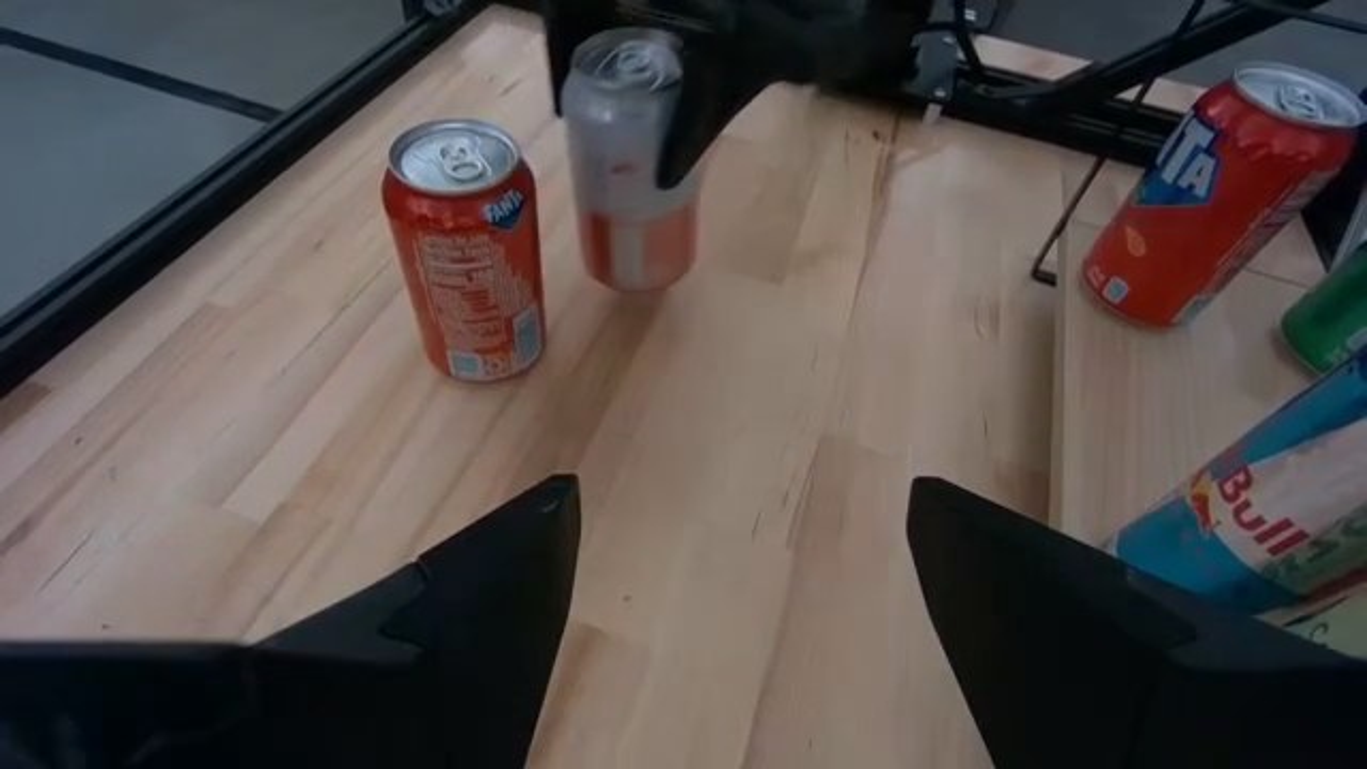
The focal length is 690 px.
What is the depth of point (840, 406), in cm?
38.5
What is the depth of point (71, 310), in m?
0.355
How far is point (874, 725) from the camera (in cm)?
28.2
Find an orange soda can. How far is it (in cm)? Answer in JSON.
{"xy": [466, 246], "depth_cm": 29.0}
